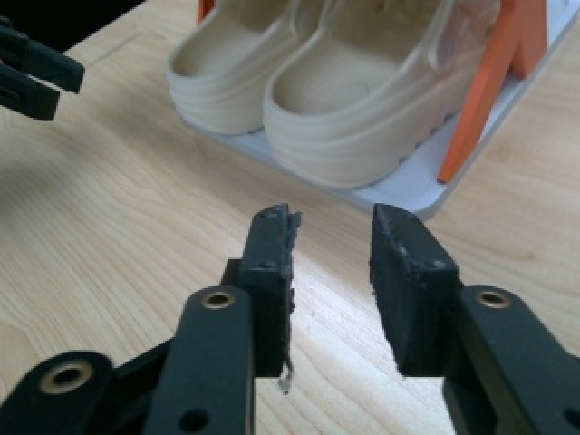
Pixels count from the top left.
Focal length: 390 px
**Point to any cream slippers.**
column 343, row 109

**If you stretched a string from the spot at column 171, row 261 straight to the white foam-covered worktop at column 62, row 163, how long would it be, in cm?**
Can't see any white foam-covered worktop.

